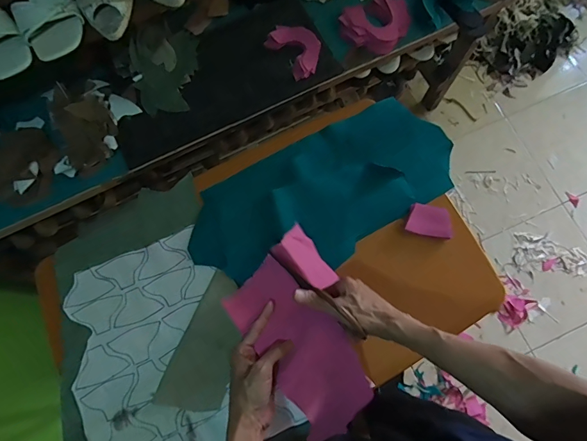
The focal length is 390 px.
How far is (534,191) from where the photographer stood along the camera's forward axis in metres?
1.448

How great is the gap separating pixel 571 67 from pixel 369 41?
1.144 metres

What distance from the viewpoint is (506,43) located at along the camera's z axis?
157.6 cm

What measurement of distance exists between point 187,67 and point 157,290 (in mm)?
522

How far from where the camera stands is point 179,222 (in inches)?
28.35

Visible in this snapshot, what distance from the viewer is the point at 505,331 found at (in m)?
1.325

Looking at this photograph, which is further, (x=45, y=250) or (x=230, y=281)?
(x=45, y=250)

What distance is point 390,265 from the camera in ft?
2.238

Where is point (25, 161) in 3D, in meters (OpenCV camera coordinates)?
(-0.562, -0.124, 0.809)

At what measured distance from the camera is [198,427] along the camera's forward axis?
615 mm

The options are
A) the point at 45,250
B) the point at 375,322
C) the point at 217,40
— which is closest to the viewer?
the point at 375,322

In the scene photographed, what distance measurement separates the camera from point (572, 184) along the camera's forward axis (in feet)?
4.759

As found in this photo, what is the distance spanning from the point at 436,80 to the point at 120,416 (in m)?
1.403

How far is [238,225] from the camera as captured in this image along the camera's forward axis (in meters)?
0.693

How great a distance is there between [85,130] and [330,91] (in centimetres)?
63.0

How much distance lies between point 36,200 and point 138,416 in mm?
527

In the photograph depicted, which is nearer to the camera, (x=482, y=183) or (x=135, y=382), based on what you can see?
(x=135, y=382)

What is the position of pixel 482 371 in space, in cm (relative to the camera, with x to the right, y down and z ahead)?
(20.9, 16.6, 42.6)

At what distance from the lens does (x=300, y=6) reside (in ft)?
3.130

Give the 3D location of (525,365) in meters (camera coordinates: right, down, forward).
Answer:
(0.245, 0.152, 0.407)

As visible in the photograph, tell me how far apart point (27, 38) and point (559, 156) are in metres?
1.681

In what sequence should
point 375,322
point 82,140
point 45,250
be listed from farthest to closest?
point 45,250 > point 82,140 > point 375,322

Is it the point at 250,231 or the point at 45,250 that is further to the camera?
the point at 45,250
